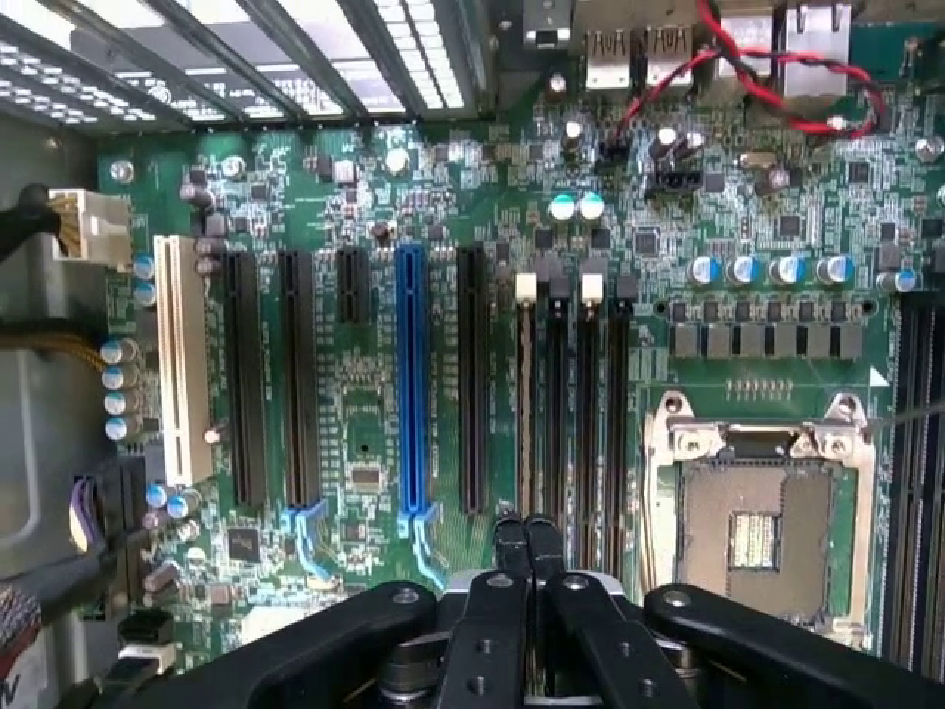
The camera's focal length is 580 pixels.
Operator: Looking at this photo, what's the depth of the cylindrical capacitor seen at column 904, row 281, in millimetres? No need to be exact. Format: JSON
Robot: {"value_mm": 178}
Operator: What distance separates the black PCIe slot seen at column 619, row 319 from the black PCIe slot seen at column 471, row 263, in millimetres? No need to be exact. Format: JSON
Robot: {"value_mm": 51}
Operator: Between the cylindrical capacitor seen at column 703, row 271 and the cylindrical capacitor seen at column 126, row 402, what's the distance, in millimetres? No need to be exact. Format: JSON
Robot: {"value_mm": 204}
